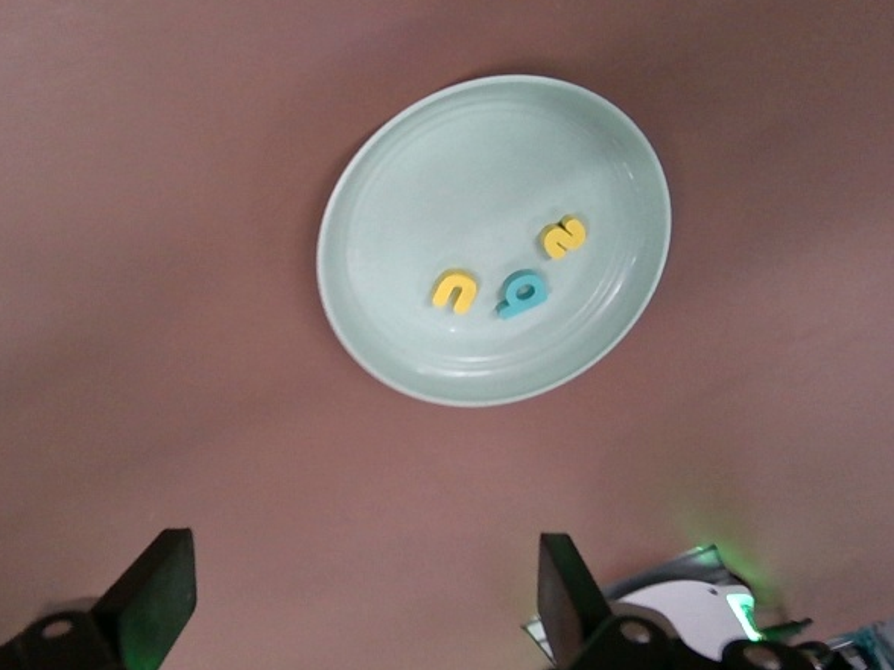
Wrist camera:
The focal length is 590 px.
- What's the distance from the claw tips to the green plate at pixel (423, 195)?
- ~20.9cm
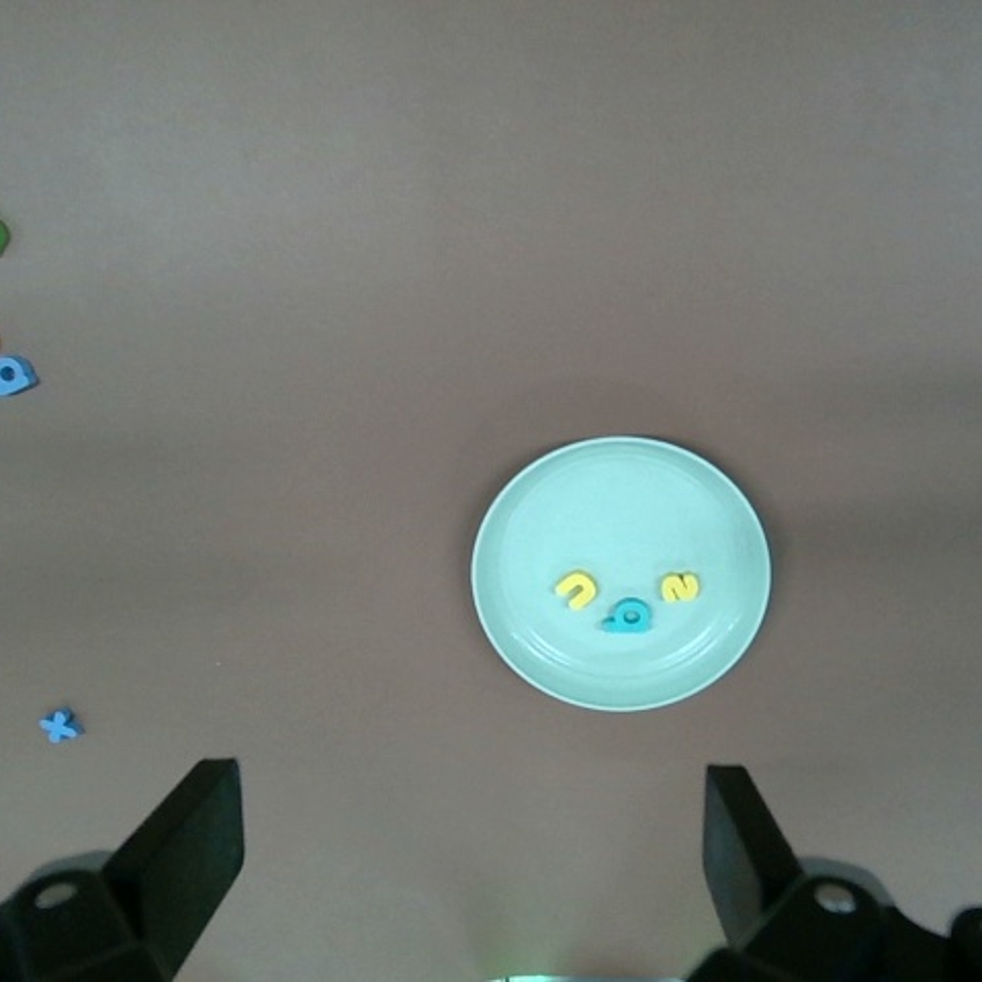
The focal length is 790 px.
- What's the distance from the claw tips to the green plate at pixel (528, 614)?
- ~39.9cm
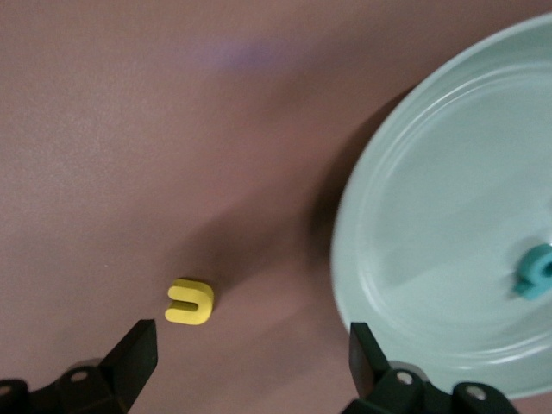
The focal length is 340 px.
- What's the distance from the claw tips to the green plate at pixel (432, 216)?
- ~10.8cm
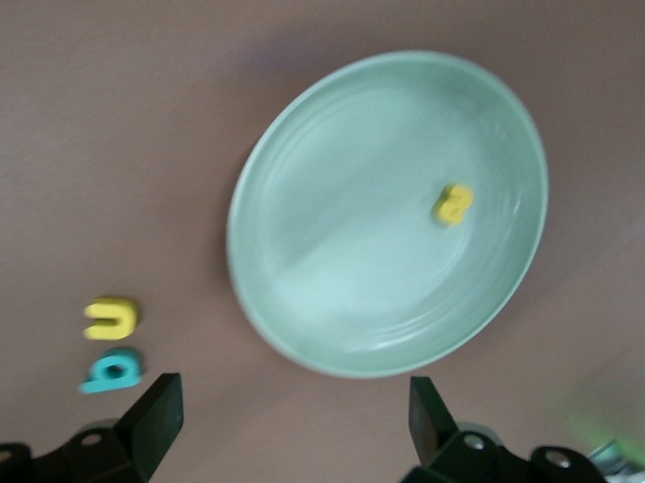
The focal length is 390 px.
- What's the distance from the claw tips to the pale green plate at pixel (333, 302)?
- ~9.8cm
